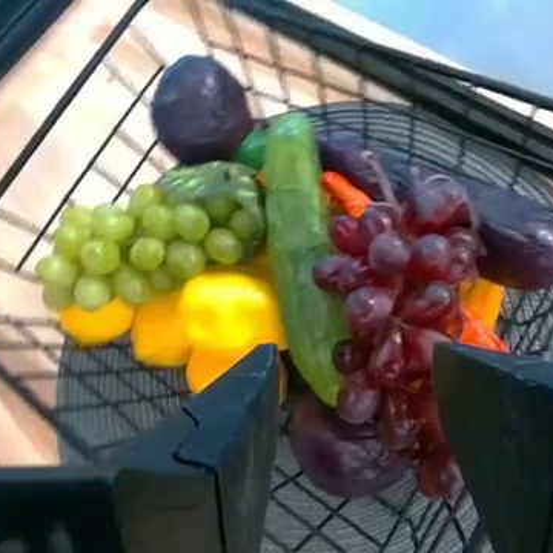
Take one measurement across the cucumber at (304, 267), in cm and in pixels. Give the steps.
True size ≈ 15.7 cm
Edge pixels: (279, 117), (327, 403)
Apparent size = sqrt((327 - 279)^2 + (403 - 117)^2) = 290 px
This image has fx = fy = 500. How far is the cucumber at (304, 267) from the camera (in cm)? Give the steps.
Depth = focal length * true size / apparent size = 500 * 15.7 / 290 = 27.1 cm
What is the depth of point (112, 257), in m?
0.255
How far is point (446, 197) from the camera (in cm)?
21.2
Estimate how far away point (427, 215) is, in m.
0.209
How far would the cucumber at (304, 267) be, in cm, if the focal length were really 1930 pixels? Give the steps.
Depth = focal length * true size / apparent size = 1930 * 15.7 / 290 = 104.5 cm
